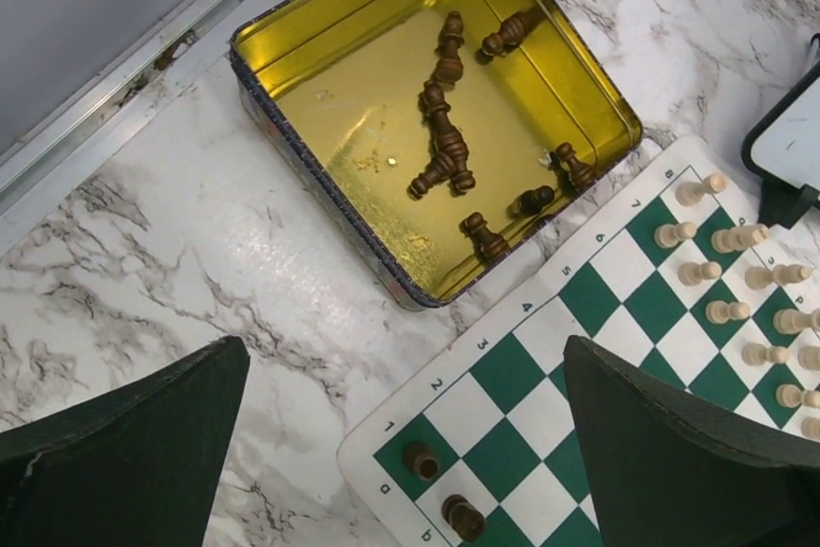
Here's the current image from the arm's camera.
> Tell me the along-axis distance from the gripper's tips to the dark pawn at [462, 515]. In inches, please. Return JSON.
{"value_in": 0.2}
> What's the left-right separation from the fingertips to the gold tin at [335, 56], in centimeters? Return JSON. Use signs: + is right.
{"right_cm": -4.8}
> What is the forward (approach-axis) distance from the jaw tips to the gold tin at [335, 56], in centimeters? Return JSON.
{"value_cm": 22.7}
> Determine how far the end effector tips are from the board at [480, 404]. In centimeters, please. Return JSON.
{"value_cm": 18.6}
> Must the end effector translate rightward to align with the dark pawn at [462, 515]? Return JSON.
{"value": true}
